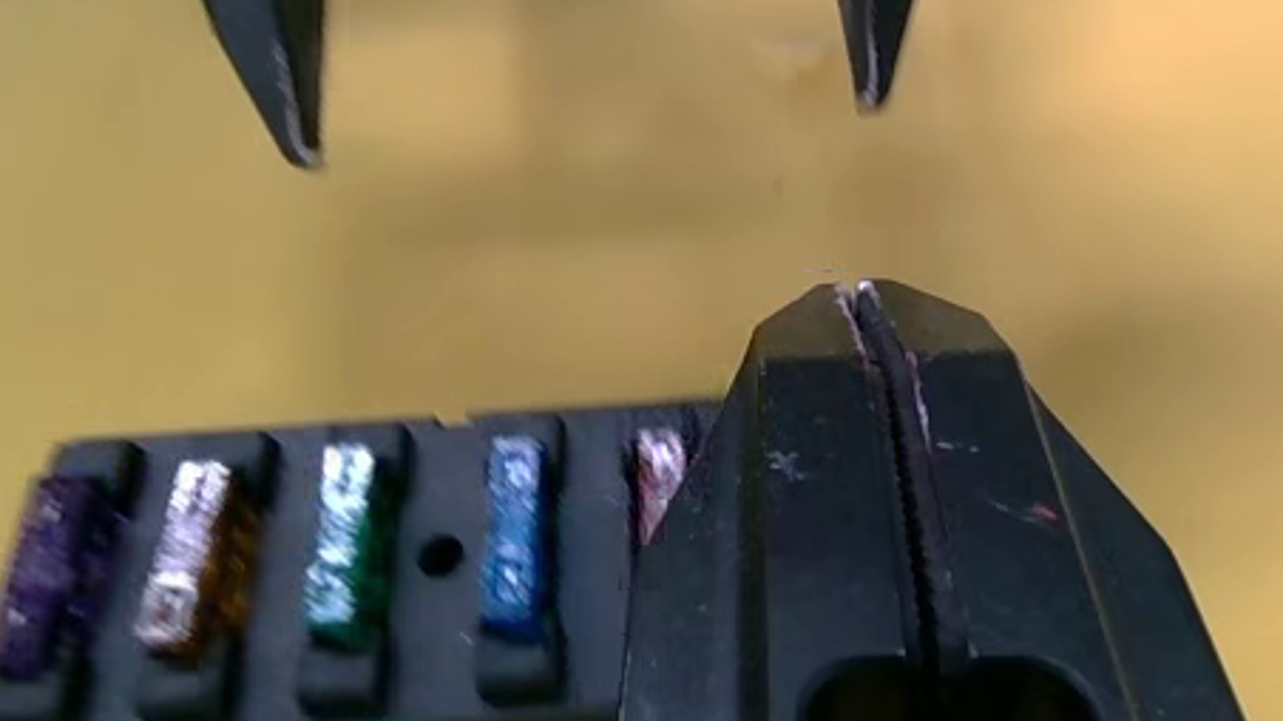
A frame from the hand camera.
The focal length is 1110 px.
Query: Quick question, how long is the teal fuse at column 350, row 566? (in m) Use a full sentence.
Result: Taking its longest dimension, the teal fuse at column 350, row 566 measures about 0.021 m.
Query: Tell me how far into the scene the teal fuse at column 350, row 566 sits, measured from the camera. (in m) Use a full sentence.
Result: From the look of it, the teal fuse at column 350, row 566 is 0.112 m from the camera.
